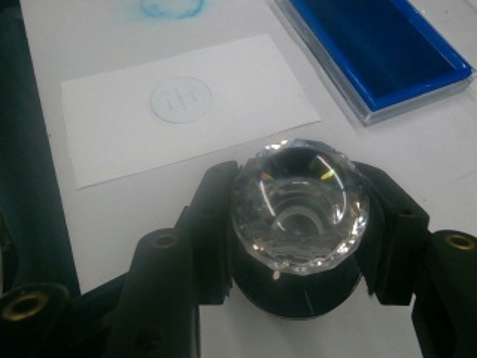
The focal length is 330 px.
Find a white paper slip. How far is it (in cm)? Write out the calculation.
Position in the image: (160, 112)
Edges: (67, 136), (294, 79)
Apparent size = √((294 - 67)² + (136 - 79)²) = 234 px
Real size ≈ 14.8 cm
Depth = focal length × real size / apparent size = 330 × 14.8 / 234 = 20.9 cm
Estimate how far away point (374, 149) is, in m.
0.202
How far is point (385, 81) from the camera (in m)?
0.210
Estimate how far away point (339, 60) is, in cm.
21.6
